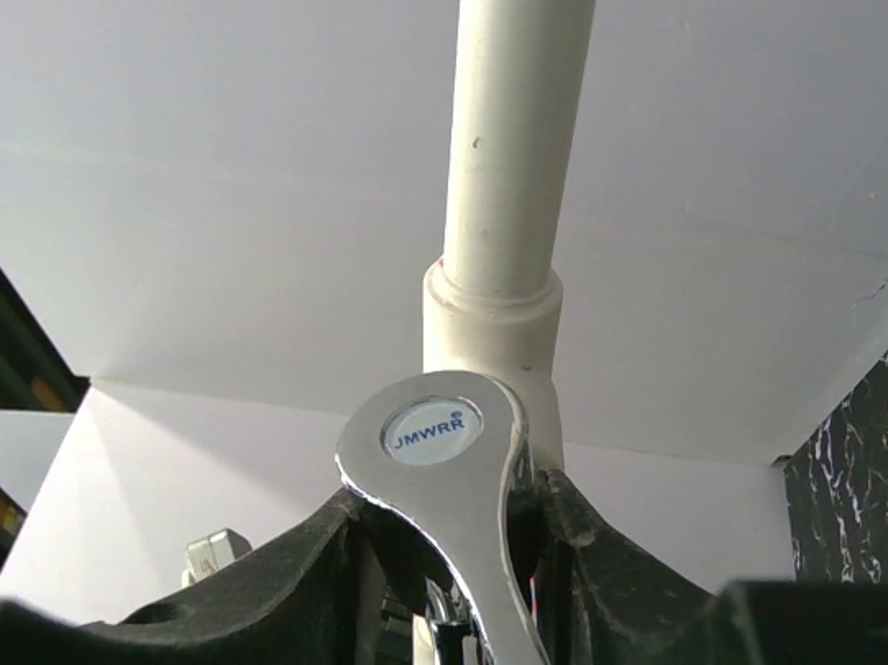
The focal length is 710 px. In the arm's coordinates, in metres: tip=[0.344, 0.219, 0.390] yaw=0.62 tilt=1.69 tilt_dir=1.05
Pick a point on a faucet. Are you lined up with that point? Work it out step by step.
Faucet: pixel (453, 493)
Going straight down, the gripper lands: right of the image
Error right in the image ~ -0.007 m
Error up in the image ~ -0.043 m
Image right, in the arm's axes = (cos(yaw), sin(yaw)) = (cos(0.62), sin(0.62)) = (0.814, 0.581)
Image up, in the arm's axes = (-sin(yaw), cos(yaw)) = (-0.581, 0.814)
Move = error right * image right + error up * image up = -0.007 * (0.814, 0.581) + (-0.043) * (-0.581, 0.814) = (0.019, -0.039) m
Goal = tip + move = (0.344, 0.219) + (0.019, -0.039) = (0.363, 0.180) m
Distance to move = sqrt(0.019**2 + (-0.039)**2) = 0.043 m
Lined up (within 0.02 m)? 0.043 >= 0.02, so no
